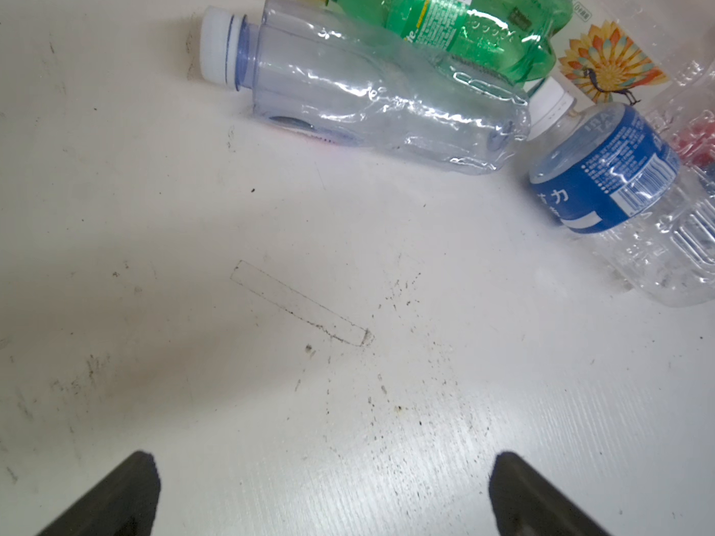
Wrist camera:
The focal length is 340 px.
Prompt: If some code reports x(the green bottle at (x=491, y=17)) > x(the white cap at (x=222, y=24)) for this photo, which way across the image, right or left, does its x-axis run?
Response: right

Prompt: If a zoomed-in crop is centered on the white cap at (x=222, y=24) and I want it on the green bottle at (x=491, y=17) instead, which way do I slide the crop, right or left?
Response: right

